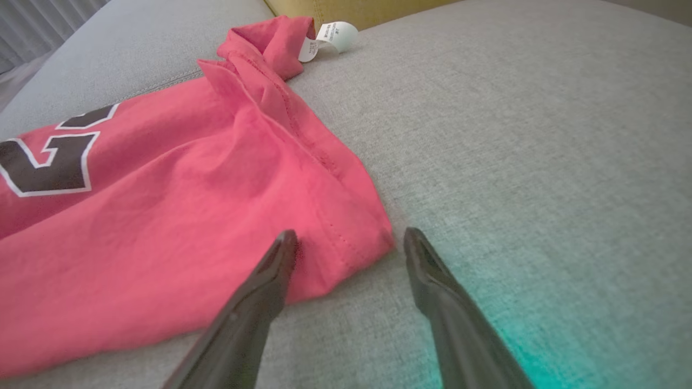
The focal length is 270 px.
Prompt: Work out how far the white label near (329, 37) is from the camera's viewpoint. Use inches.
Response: 8.4 inches.

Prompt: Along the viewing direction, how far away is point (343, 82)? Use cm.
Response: 18.2 centimetres.

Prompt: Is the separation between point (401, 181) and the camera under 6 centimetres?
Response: No.

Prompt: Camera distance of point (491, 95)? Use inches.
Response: 5.7 inches.

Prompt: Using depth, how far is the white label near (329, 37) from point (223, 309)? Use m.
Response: 0.221 metres.

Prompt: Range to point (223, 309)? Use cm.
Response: 7.1 centimetres.

